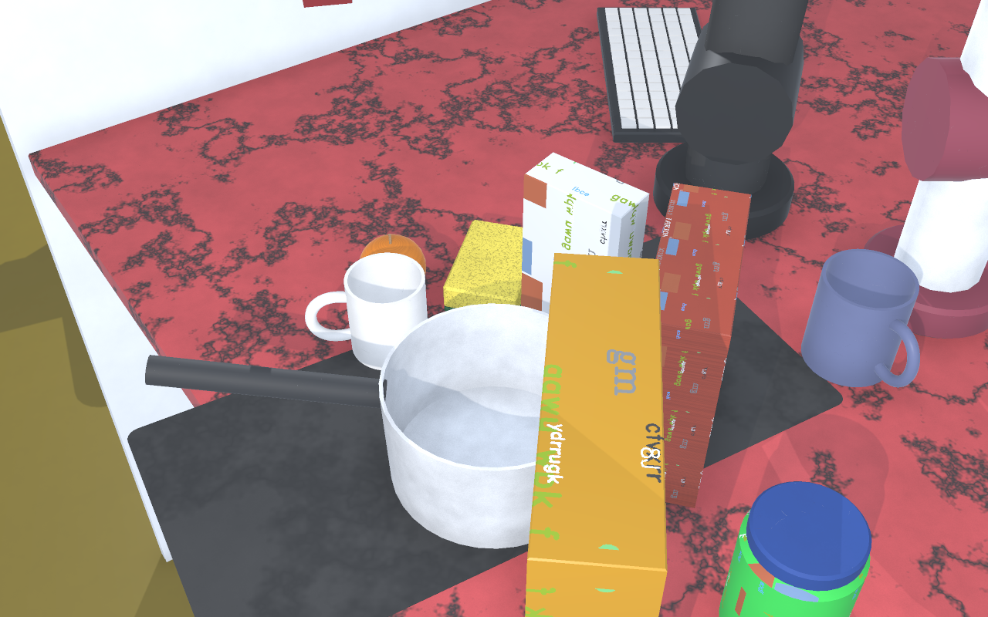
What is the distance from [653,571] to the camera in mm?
439

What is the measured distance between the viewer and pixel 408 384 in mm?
849

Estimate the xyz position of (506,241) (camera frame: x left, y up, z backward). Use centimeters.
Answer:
(-1.2, 6.4, -100.7)

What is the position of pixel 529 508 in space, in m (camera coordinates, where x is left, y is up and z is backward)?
(-0.025, -0.144, -0.760)

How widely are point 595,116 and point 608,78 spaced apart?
65 millimetres

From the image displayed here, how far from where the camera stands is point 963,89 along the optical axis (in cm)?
82.3

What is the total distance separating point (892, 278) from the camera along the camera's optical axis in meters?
0.905

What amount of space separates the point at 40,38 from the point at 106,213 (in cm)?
20.0

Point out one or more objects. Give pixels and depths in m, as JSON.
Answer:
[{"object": "mug", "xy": [858, 331], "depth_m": 0.867}, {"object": "pot", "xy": [441, 405], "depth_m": 0.888}]

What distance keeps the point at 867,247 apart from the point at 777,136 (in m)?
0.138

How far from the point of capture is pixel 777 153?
1.169 m

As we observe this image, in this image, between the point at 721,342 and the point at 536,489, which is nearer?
the point at 536,489

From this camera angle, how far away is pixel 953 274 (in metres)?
0.934

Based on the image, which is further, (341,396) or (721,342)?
(341,396)

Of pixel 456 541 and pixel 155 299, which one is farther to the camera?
pixel 155 299

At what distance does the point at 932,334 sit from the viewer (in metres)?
0.947

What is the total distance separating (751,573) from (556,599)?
0.246 m

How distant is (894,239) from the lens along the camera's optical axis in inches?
39.48
